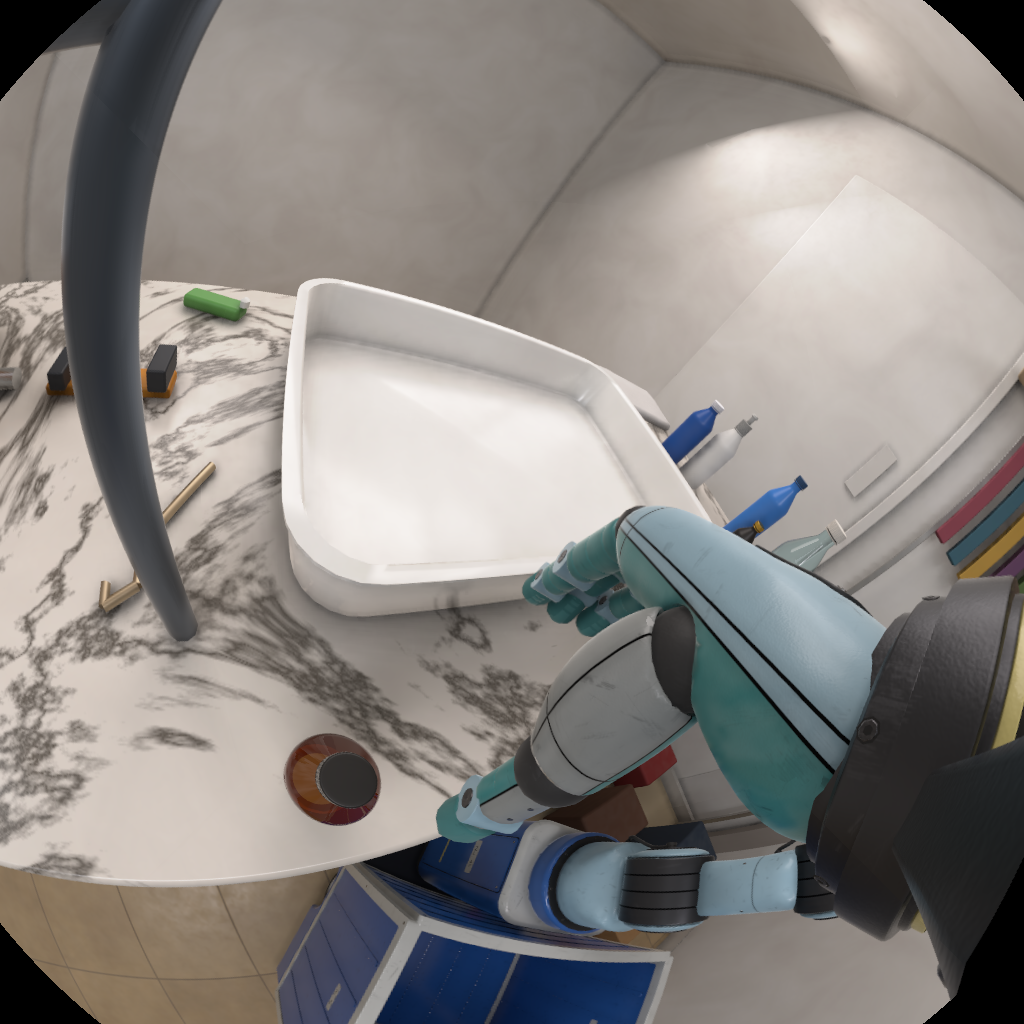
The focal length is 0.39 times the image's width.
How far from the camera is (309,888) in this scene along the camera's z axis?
61.3cm

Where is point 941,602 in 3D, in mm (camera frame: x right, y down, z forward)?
(72, 15, 36)

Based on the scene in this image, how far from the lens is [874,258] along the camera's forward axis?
2.462ft

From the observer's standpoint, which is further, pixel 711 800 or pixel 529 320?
pixel 529 320

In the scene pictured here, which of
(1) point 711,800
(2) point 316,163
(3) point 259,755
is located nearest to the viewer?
(3) point 259,755

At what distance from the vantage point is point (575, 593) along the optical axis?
226 millimetres

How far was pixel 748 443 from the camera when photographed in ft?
4.08

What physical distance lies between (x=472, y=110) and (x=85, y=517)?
2575mm

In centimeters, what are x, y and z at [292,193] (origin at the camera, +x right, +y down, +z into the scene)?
(-123.9, -179.8, 147.5)

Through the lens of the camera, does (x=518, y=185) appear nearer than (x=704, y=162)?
No

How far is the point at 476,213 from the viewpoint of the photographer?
2.02m

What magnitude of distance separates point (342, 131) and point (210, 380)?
2.17m

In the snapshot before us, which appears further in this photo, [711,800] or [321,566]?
[711,800]

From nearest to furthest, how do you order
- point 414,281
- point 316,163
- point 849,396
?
point 849,396 < point 316,163 < point 414,281

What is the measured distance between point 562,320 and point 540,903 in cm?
234.4

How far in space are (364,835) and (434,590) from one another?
0.671ft

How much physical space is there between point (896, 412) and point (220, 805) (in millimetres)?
1625

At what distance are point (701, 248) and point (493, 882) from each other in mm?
2154

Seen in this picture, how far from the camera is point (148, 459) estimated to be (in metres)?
0.11

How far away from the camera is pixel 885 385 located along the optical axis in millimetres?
817

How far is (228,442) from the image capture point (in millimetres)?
336

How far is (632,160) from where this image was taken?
1.54m

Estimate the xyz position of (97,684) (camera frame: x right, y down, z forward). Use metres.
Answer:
(-0.300, 0.125, 0.152)
